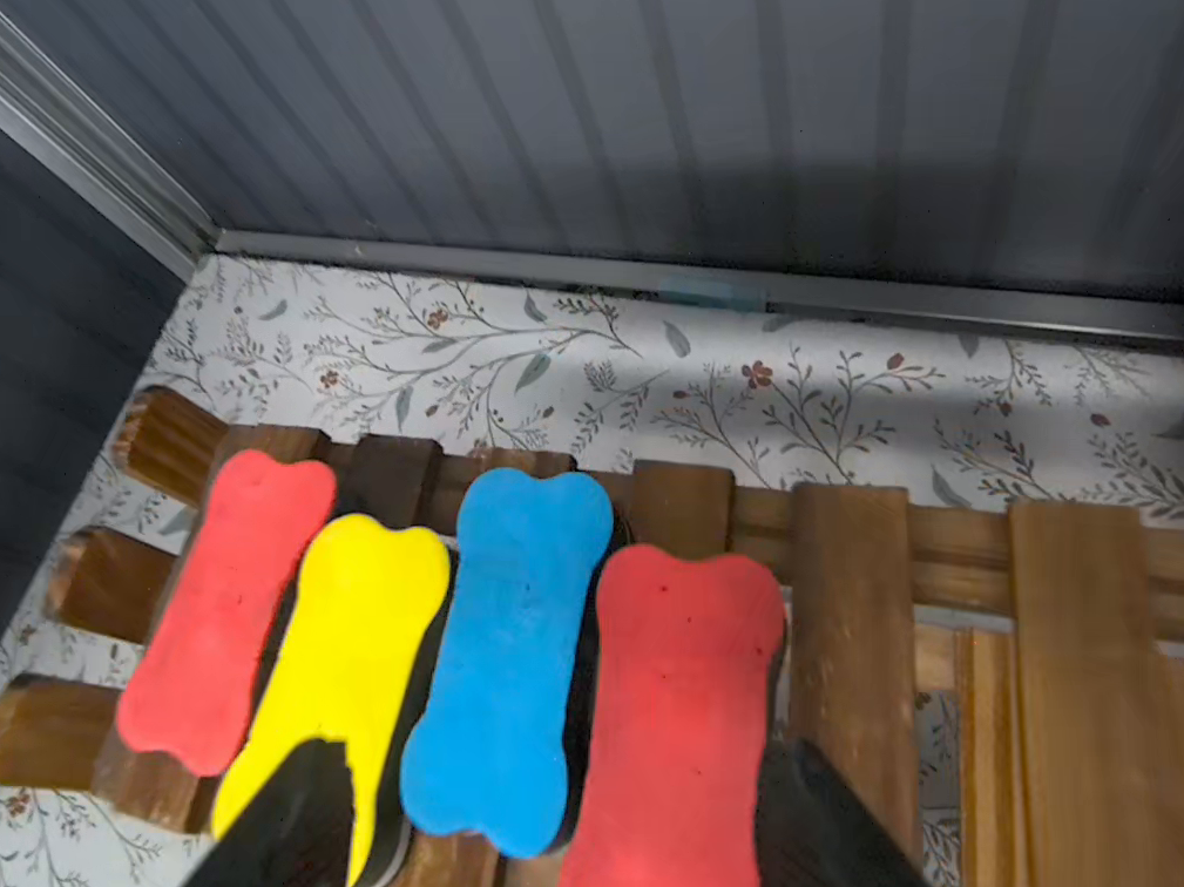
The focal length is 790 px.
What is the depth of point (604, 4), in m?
0.39
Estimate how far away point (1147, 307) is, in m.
0.44
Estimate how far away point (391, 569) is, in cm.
18.6
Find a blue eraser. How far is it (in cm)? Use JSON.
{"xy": [481, 767], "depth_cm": 15.6}
